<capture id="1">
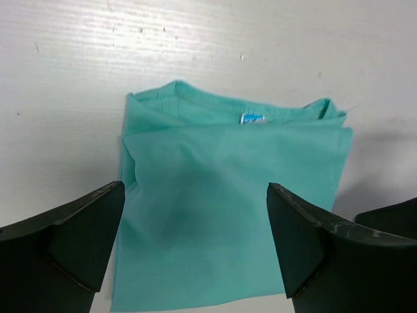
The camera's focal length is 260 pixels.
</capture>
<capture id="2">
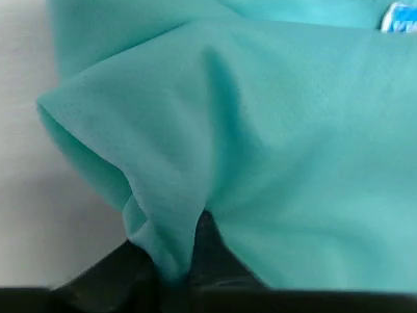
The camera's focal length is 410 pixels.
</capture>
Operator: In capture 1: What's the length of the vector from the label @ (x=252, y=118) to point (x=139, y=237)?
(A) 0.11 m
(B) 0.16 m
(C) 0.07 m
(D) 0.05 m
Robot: B
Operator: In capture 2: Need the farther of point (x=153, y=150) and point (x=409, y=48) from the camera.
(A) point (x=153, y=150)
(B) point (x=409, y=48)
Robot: B
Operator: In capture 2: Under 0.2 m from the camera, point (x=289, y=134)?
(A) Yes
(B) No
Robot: A
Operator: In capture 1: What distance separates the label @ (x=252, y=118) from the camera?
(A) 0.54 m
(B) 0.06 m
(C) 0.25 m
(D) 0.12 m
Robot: C
